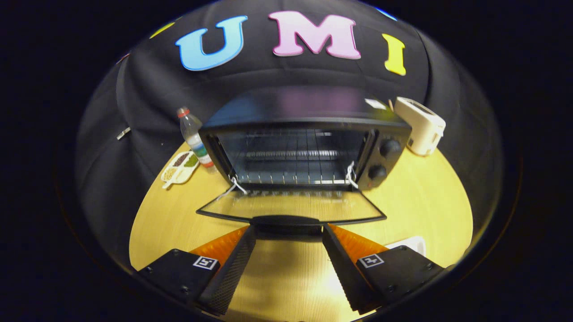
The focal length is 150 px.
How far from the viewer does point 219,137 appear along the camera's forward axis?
221 millimetres

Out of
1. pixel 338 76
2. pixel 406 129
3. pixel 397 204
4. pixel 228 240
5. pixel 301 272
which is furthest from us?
pixel 338 76

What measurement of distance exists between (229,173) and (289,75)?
0.458m

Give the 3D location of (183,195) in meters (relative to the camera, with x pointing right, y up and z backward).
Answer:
(-0.300, -0.091, -0.326)

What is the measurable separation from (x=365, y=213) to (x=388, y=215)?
62 mm

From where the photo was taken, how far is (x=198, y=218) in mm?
277

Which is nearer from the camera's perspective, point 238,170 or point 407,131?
point 407,131

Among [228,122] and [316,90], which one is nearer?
[228,122]

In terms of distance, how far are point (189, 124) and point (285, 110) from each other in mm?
235

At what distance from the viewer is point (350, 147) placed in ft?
0.944

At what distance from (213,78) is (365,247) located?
671mm

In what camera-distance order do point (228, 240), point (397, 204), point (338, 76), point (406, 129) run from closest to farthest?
point (228, 240) → point (406, 129) → point (397, 204) → point (338, 76)

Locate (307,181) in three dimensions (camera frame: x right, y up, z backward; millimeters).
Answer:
(36, -35, -306)

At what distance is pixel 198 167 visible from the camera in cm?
40.1

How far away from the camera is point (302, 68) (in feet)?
1.418

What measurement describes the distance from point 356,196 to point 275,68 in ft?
1.801

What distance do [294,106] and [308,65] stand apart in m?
0.396

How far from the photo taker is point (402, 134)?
174mm

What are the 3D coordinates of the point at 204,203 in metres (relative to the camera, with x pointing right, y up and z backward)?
(-0.213, -0.103, -0.308)

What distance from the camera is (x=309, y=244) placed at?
23.5 centimetres

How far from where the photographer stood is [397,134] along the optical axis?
0.176 meters

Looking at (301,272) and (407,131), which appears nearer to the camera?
(407,131)

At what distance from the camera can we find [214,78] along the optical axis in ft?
1.349
